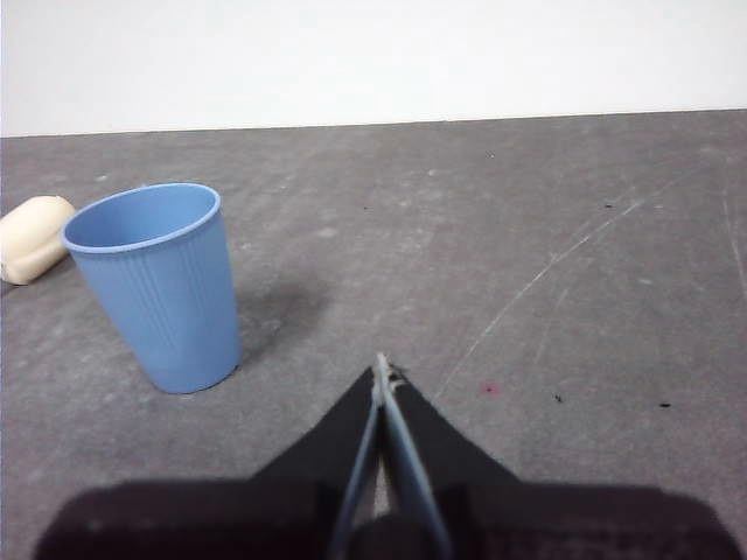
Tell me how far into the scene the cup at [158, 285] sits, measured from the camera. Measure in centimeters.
26.6 cm

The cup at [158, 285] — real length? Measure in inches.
4.9 in

